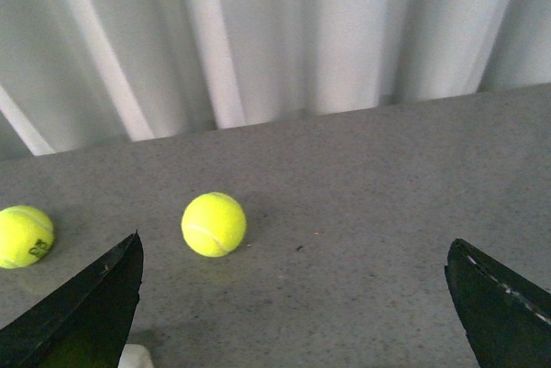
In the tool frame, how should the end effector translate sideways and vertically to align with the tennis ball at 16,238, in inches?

10.6 inches left and 7.6 inches down.

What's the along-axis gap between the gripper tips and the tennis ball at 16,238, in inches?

8.7 inches.

